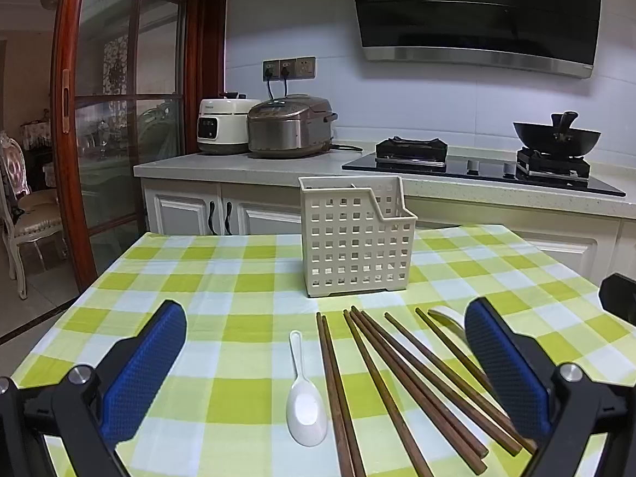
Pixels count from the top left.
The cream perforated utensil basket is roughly 0.145 meters across.
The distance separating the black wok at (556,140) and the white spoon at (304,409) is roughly 0.923 meters.
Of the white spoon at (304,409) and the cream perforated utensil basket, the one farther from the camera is the cream perforated utensil basket.
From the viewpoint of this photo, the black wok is 0.773 meters away.
